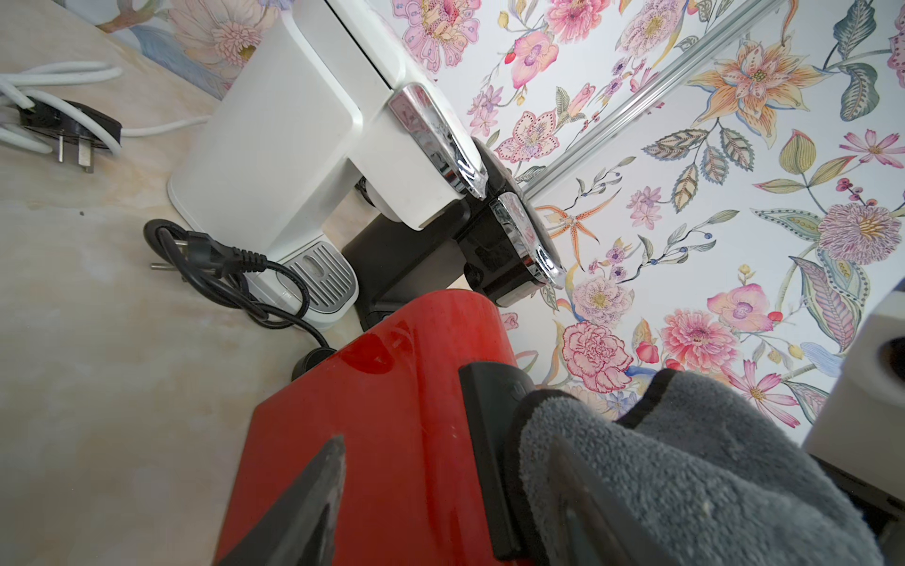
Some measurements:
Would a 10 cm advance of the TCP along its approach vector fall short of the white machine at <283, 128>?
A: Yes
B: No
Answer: A
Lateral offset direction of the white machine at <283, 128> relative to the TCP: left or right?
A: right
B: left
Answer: B
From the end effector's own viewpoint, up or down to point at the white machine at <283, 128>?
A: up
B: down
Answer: A
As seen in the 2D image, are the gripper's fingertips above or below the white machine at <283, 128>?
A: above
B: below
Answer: B
